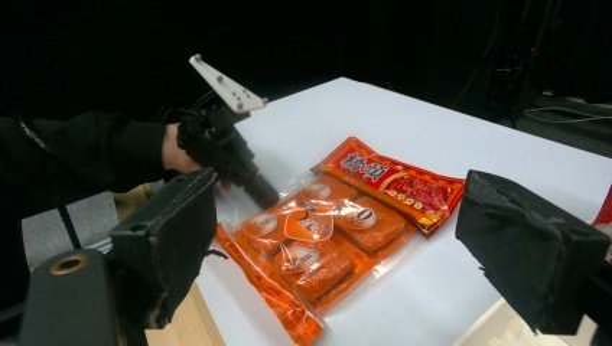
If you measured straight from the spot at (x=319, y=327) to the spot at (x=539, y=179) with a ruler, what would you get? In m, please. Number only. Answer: 0.327
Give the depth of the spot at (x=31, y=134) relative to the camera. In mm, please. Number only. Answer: 334
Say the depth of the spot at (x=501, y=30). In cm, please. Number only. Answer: 134.5
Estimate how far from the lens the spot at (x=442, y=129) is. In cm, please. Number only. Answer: 51.1
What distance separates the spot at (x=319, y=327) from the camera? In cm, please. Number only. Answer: 25.6
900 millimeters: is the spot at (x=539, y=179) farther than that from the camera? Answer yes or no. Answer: no
